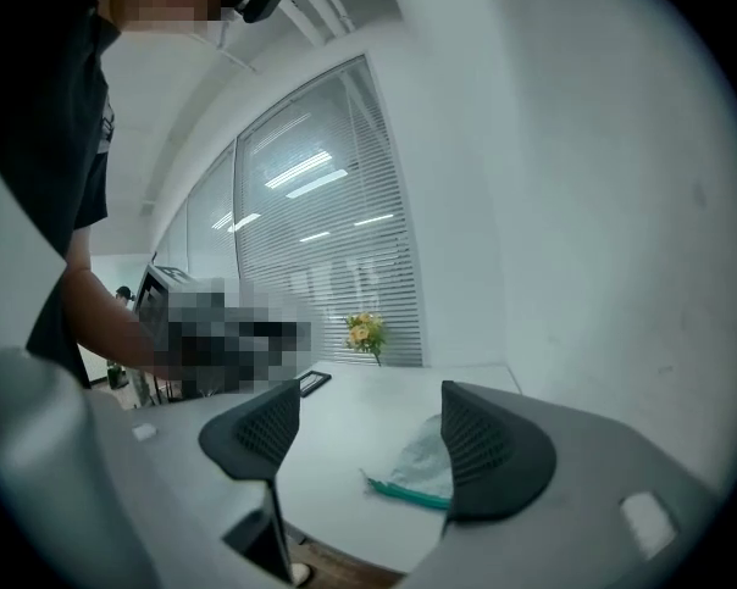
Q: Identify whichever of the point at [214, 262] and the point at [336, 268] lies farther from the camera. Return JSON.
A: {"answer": "point at [214, 262]"}
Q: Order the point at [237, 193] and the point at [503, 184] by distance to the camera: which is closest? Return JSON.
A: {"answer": "point at [503, 184]"}
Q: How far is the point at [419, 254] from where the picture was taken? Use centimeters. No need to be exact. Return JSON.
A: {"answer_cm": 66}
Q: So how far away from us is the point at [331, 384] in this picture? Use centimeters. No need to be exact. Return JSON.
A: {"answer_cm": 65}
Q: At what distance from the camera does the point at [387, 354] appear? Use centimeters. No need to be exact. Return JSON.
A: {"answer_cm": 77}
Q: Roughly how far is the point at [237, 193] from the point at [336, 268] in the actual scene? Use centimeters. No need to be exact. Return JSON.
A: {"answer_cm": 99}
